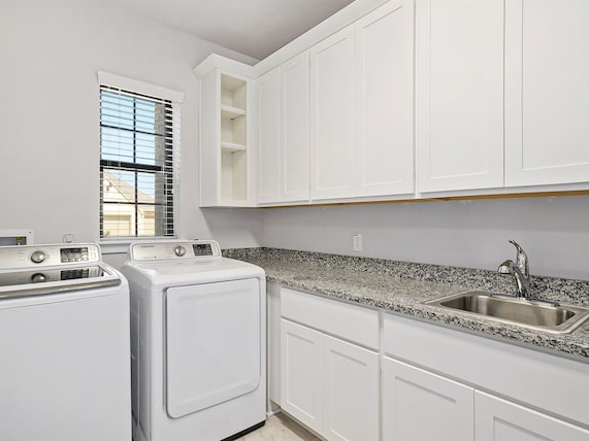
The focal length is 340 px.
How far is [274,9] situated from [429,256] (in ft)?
6.42

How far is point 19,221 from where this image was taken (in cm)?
198

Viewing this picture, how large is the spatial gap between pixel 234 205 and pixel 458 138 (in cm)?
168

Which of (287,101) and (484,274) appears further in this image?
(287,101)

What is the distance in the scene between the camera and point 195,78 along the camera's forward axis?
274cm

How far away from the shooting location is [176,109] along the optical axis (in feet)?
8.72

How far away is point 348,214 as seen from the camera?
2441 mm

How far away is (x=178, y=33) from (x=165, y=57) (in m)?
0.24

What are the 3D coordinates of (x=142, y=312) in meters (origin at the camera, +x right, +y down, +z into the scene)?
(-0.80, 0.49, 1.76)

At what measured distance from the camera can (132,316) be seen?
1.89m

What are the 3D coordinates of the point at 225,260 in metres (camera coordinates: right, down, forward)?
(-0.49, 0.28, 2.38)

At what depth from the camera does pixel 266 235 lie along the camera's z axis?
319 cm

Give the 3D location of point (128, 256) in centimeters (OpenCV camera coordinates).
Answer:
(-109, 23, 220)

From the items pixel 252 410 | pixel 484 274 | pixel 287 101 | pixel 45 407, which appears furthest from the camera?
pixel 287 101

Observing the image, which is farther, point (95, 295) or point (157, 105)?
point (157, 105)

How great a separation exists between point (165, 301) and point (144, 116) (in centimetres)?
154

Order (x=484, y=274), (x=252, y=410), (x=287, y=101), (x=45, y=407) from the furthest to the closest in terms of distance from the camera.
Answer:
(x=287, y=101) > (x=252, y=410) > (x=484, y=274) > (x=45, y=407)

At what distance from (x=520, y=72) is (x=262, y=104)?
1770 mm

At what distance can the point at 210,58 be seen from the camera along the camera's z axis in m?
2.54

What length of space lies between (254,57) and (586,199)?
8.79 feet

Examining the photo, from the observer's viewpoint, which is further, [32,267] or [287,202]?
[287,202]

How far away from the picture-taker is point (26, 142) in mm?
2007

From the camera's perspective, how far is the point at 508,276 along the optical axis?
1642 mm
